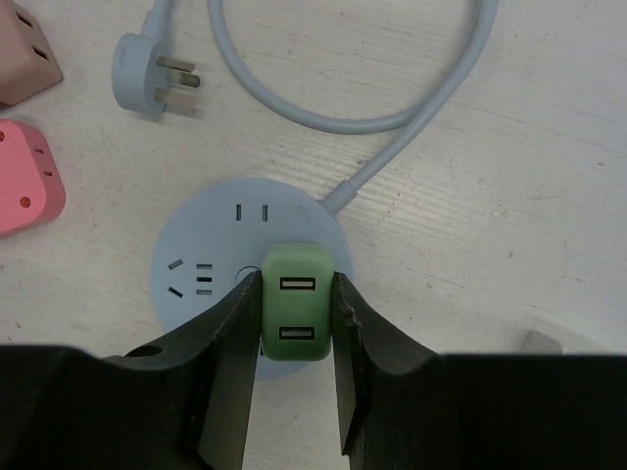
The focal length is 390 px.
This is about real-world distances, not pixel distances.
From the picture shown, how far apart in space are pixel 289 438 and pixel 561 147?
0.735ft

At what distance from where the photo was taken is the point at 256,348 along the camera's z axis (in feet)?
0.38

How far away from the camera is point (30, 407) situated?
3.1 centimetres

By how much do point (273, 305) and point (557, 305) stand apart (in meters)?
0.17

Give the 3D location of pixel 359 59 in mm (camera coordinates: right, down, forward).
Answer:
(24, -98, 206)

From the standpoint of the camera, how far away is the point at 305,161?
0.690 ft

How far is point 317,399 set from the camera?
0.22 meters

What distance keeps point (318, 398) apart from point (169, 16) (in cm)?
22.7

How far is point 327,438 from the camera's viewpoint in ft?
0.73

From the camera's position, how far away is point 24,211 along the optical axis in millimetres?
198

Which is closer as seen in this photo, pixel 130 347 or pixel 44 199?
pixel 44 199

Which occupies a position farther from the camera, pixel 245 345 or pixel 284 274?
pixel 284 274

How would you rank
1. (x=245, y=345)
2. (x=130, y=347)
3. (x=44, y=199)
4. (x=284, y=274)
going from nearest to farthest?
(x=245, y=345) < (x=284, y=274) < (x=44, y=199) < (x=130, y=347)

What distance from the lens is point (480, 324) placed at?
21.5 cm

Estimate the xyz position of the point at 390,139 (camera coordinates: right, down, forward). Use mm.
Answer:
(42, -55, 208)

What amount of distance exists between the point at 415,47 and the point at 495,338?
16.7 cm

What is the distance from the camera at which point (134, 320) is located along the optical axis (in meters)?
0.22

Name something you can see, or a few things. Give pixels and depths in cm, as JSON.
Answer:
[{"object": "round pale-blue socket hub", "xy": [212, 245], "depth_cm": 18.1}]
